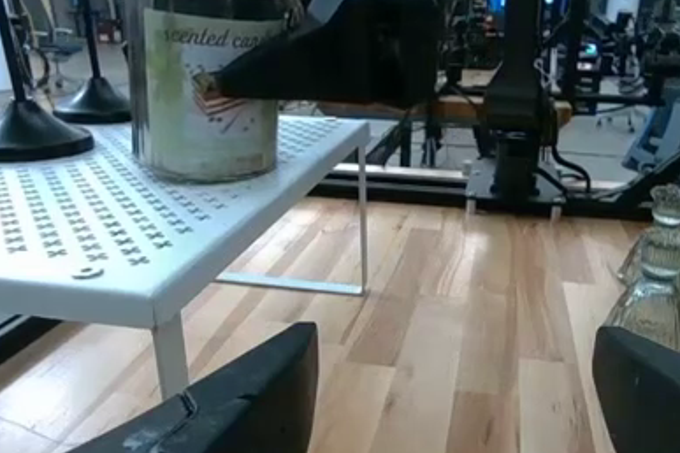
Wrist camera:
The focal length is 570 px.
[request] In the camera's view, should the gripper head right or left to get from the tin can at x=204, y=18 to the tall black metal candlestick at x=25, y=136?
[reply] Left.
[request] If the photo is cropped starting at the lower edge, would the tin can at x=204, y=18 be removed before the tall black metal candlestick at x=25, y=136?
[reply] No.
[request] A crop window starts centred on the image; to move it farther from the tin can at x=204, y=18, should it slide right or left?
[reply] Right.
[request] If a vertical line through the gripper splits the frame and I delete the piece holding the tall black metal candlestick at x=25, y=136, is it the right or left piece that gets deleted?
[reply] Left.
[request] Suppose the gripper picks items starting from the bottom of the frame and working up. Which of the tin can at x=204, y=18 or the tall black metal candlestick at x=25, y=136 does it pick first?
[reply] The tall black metal candlestick.
